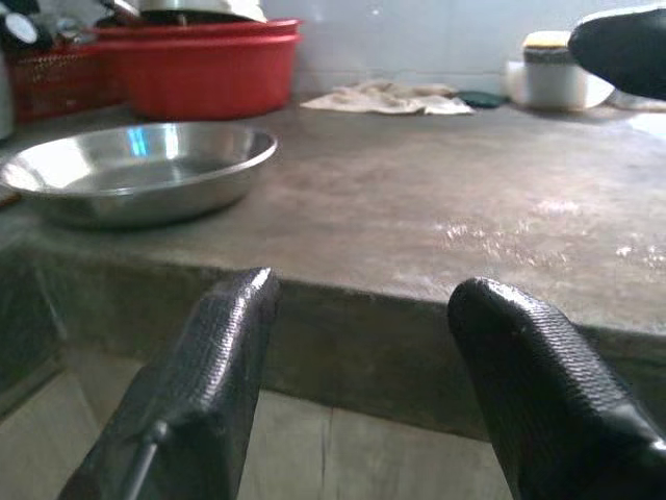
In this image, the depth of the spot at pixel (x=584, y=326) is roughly 156 millimeters.
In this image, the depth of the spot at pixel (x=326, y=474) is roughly 296 millimeters.
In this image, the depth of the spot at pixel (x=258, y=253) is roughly 214 millimeters.
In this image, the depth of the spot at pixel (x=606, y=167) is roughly 329 millimeters.
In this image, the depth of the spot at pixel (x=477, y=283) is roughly 94 millimeters.
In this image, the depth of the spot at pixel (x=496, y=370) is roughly 78 millimeters.
